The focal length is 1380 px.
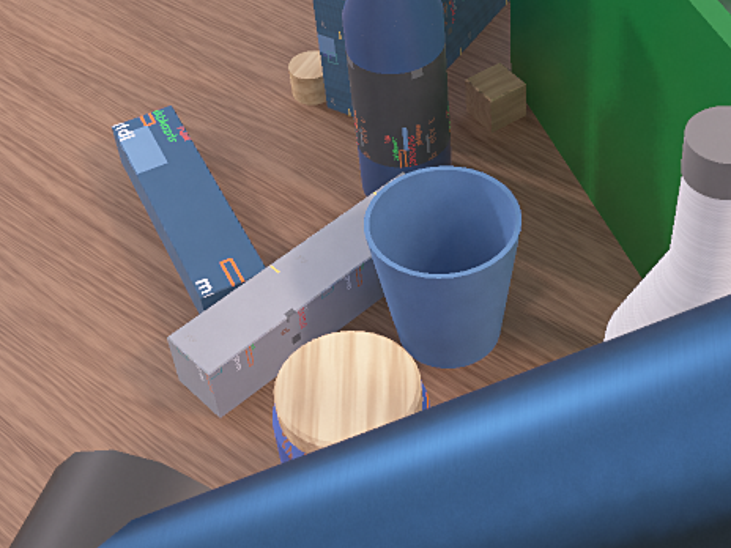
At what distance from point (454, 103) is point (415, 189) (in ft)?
0.62

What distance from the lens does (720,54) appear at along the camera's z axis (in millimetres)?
644

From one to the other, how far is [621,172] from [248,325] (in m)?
0.24

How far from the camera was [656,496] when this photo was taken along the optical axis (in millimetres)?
214

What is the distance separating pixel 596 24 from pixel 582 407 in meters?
0.59

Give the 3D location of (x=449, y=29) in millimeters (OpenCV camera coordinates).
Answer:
(59, -172, 963)

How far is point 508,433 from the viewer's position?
0.757 feet

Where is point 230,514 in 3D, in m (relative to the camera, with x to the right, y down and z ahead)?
(-0.026, 0.047, 0.269)

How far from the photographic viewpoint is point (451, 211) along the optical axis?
79.8 centimetres

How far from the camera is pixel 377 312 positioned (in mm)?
834

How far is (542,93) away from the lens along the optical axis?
912 millimetres

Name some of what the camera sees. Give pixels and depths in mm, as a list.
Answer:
- cylinder [307, 77]: 954 mm
- cup [445, 241]: 813 mm
- box [186, 207]: 861 mm

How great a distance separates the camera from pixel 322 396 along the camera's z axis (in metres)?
0.64

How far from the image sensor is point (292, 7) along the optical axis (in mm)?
1052
